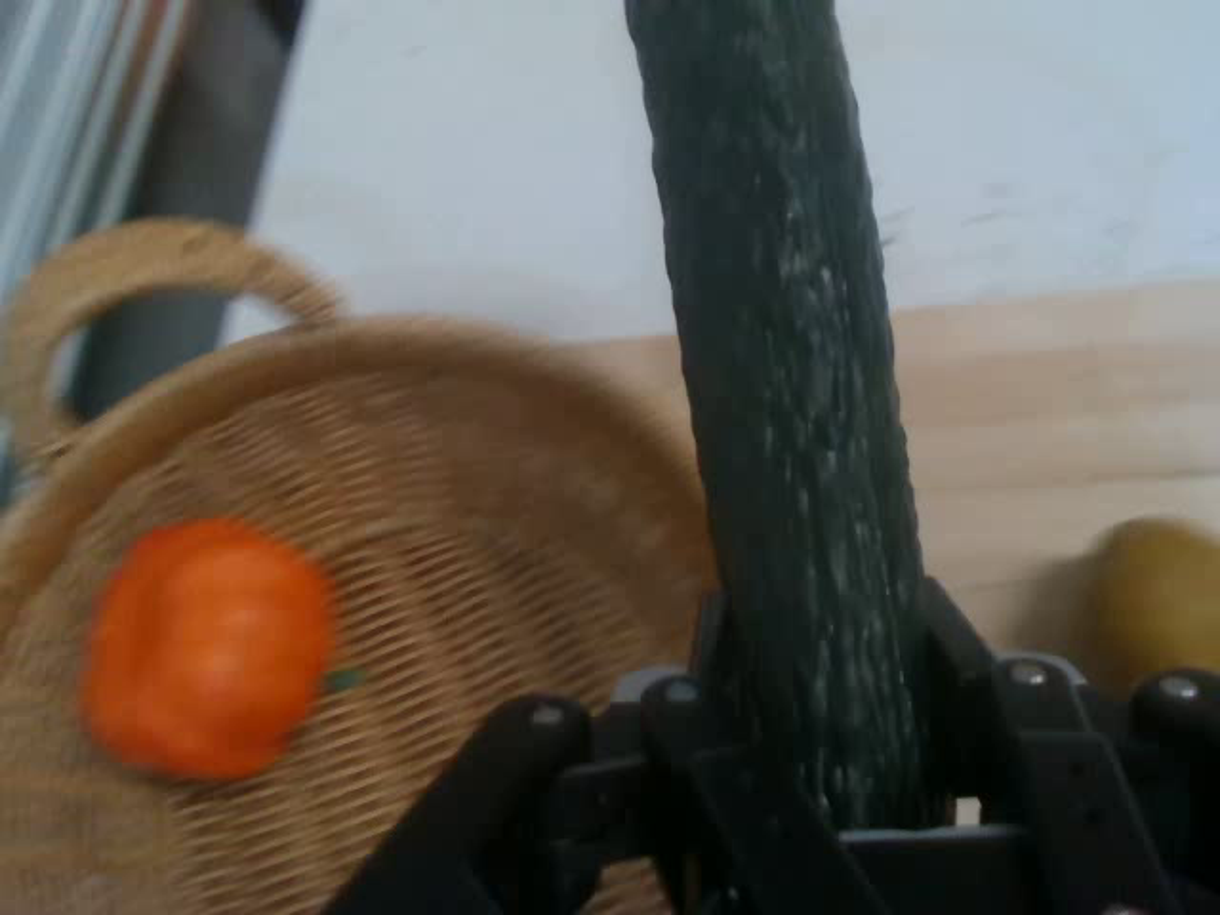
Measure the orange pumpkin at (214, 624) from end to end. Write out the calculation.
Actual size ≈ 7.8 cm
Opposite edges: (177, 775), (240, 523)
Size in the image = √((240 - 177)² + (775 - 523)²) = 260 px
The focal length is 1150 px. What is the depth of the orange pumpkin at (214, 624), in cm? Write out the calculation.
Depth = focal length × actual size / size in the image = 1150 × 7.8 / 260 = 34.5 cm
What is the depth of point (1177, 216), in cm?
40.7
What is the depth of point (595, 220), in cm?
44.4
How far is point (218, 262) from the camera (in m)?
0.36
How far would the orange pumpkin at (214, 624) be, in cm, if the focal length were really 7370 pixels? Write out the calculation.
Depth = focal length × actual size / size in the image = 7370 × 7.8 / 260 = 221.1 cm
